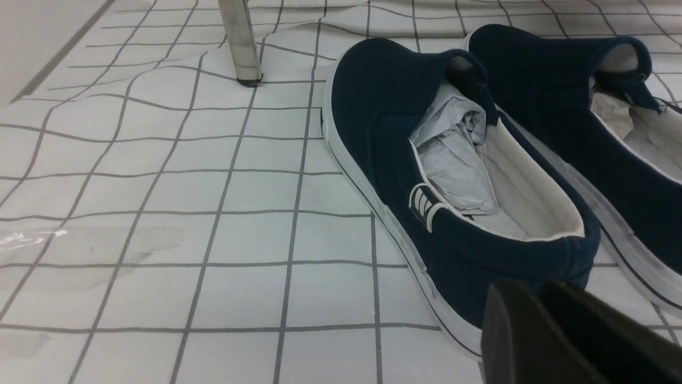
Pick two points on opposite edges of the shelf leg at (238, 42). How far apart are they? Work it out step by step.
Actual size ≈ 2.1 cm
Edges: (229, 45), (254, 39)
Apparent size = √((254 - 229)² + (45 - 39)²) = 26 px
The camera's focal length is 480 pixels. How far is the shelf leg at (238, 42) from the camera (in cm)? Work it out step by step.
Depth = focal length · actual size / apparent size = 480 · 2.1 / 26 = 38.8 cm
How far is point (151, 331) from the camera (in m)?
0.24
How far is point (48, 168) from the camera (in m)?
0.33
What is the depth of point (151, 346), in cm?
23.4
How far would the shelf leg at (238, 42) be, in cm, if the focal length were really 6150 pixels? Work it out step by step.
Depth = focal length · actual size / apparent size = 6150 · 2.1 / 26 = 496.7 cm
